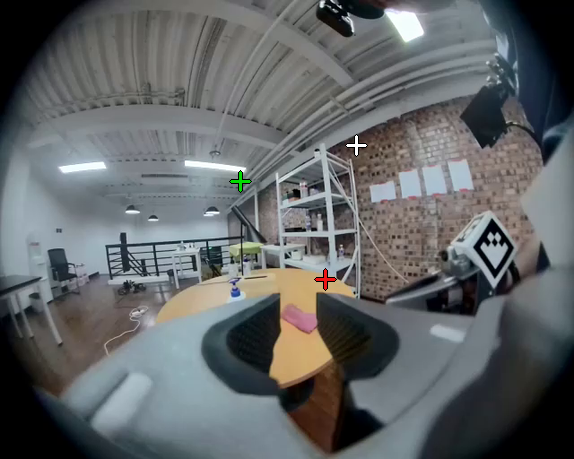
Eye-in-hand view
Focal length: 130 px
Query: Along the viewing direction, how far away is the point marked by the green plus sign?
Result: ~4001 millimeters.
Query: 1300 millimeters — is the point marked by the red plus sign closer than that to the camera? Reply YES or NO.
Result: YES.
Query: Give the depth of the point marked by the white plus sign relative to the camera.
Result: ~1588 millimeters.
